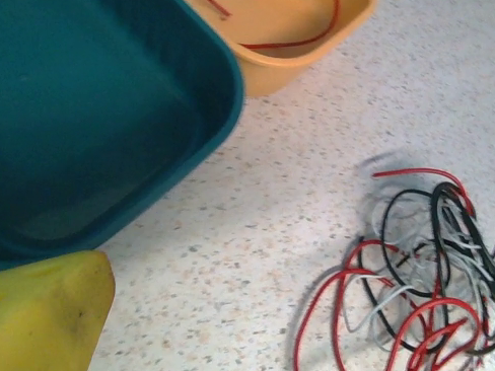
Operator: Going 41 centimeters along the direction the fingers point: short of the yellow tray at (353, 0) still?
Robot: No
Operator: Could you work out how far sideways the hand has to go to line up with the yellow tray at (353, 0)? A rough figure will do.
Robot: Right by 0.04 meters
